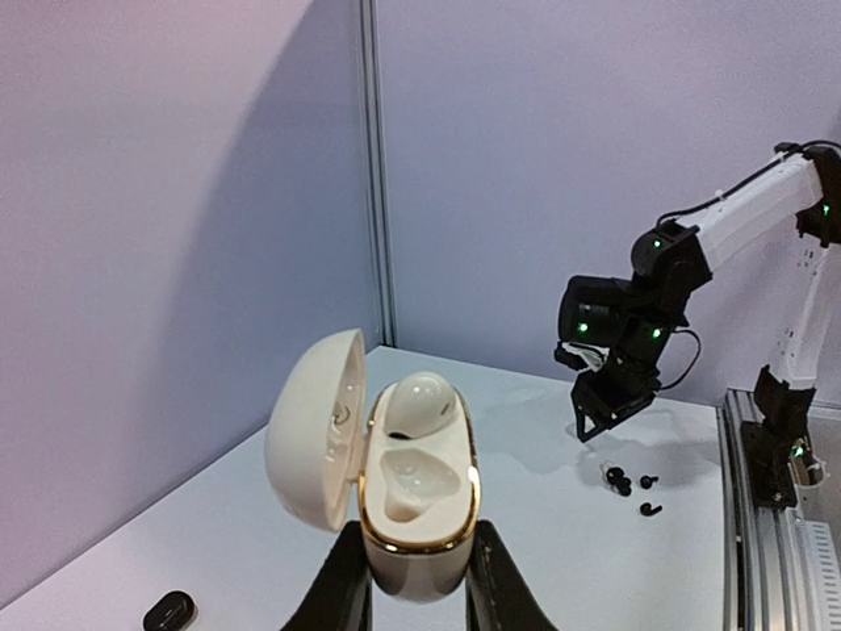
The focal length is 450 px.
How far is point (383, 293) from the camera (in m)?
0.995
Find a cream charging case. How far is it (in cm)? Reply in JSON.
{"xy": [415, 483], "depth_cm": 8.2}
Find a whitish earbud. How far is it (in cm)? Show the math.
Location: (422, 406)
Opposite edges: (388, 405), (456, 405)
Apparent size = 456 - 388 = 68 px
True size ~ 1.5 cm
Depth = focal length * true size / apparent size = 450 * 1.5 / 68 = 9.9 cm
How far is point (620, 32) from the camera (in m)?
0.594
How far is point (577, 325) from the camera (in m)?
0.433
